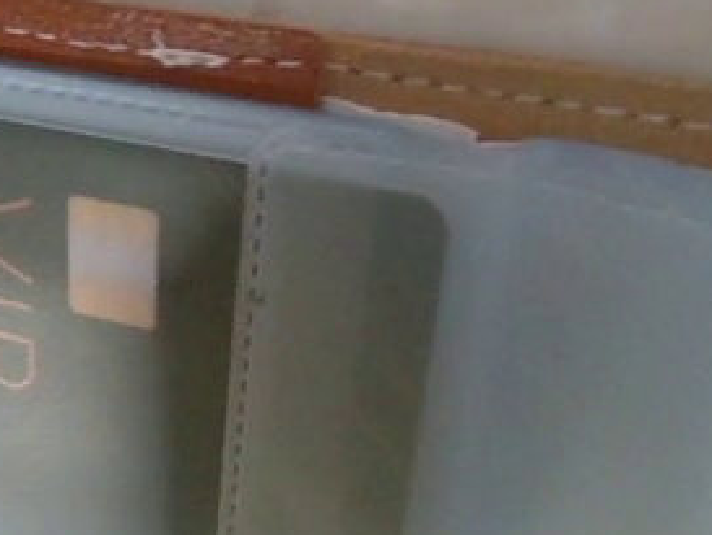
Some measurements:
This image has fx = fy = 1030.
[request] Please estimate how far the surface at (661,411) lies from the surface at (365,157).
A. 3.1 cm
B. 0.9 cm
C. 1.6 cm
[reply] A
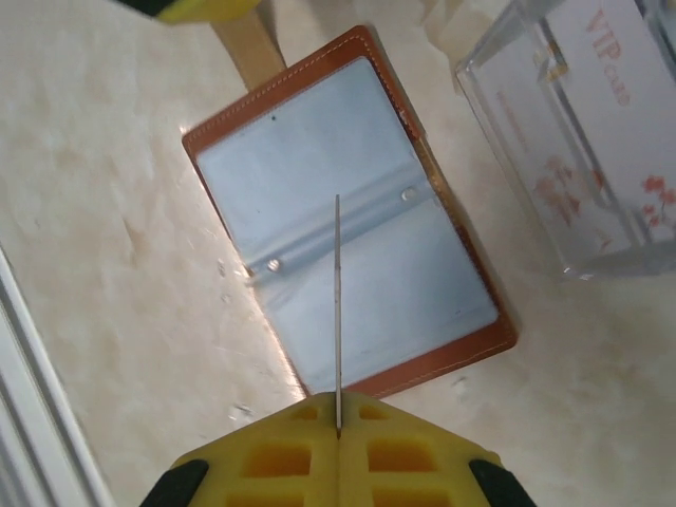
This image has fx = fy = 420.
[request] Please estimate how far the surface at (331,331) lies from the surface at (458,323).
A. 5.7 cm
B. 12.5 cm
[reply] A
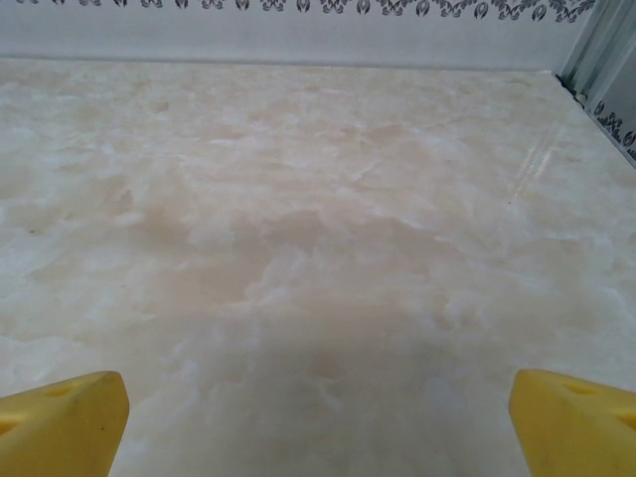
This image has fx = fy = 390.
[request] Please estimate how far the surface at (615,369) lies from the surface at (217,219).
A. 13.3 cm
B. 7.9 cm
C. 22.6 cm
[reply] C
